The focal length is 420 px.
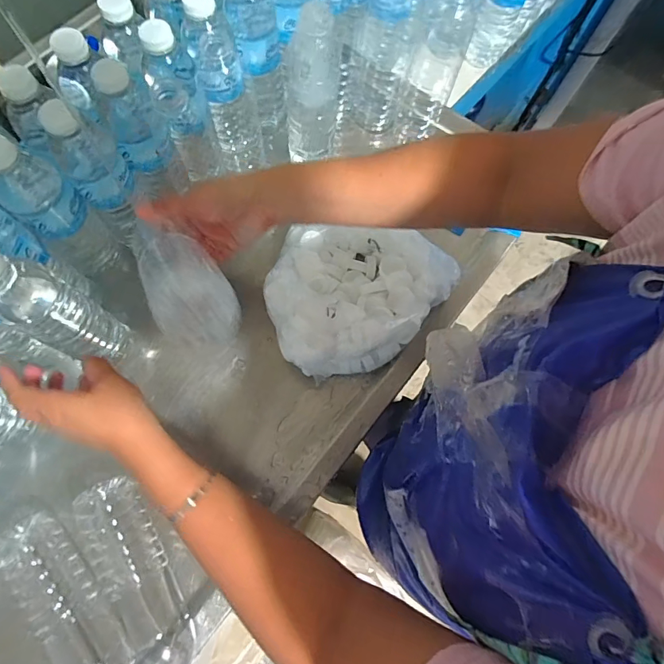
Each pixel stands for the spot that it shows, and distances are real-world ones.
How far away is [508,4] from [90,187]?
644 mm

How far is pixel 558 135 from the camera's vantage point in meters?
0.332

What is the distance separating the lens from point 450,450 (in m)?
0.267

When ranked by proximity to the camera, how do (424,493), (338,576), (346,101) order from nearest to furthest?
(424,493) < (338,576) < (346,101)

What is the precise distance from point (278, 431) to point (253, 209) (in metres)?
0.246

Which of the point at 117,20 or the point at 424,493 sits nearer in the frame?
the point at 424,493

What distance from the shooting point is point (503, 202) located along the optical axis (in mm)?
357

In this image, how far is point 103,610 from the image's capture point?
403 mm

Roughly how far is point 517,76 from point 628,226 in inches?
55.33

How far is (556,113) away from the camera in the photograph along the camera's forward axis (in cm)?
147.4

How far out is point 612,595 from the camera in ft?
0.567

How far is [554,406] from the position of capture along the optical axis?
0.723 feet

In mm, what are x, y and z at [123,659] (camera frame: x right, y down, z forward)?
(-200, 314, 400)

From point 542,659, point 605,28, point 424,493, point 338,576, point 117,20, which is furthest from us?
point 605,28

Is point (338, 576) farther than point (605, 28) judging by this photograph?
No

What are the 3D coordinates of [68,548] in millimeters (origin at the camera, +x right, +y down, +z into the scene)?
(-265, 216, 413)

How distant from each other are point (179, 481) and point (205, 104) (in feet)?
1.362

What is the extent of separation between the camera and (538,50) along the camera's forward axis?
1270 mm

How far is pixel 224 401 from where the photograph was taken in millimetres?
497

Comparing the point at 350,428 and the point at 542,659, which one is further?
the point at 350,428

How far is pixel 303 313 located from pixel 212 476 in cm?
18.5

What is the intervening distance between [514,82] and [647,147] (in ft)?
4.628

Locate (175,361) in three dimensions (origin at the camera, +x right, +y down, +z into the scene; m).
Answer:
(-0.190, 0.036, 0.501)
